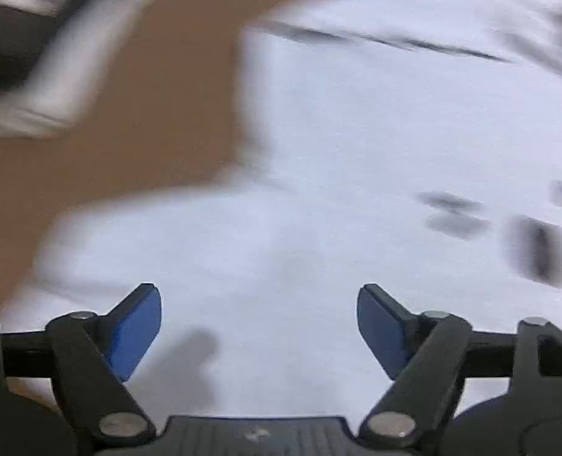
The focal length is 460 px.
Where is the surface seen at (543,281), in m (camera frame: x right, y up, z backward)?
(0.175, -0.037, -0.267)

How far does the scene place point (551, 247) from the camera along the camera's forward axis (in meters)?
0.279

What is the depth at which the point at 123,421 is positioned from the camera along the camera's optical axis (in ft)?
0.208

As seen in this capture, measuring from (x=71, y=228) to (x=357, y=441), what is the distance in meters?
0.307

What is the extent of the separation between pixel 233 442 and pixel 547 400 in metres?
0.052

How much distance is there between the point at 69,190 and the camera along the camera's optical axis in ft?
1.116

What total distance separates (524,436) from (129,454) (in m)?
0.058

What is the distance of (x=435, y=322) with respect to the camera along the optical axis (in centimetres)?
10.3

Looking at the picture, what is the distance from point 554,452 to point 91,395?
7.5 cm

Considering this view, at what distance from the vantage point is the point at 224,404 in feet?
0.795

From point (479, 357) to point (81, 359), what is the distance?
3.30 inches

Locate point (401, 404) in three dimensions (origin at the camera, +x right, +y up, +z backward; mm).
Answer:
(20, -29, -70)

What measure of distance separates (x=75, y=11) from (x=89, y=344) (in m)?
0.448

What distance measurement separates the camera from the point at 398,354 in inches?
4.31

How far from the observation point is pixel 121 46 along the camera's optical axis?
0.451m

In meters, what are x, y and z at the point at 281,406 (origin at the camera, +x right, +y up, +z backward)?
(0.001, -0.100, -0.241)

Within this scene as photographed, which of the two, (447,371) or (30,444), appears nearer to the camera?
(30,444)

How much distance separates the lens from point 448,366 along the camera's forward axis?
0.266 feet

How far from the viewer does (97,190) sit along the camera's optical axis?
34.1 cm

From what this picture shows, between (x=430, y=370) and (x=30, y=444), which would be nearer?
(x=30, y=444)
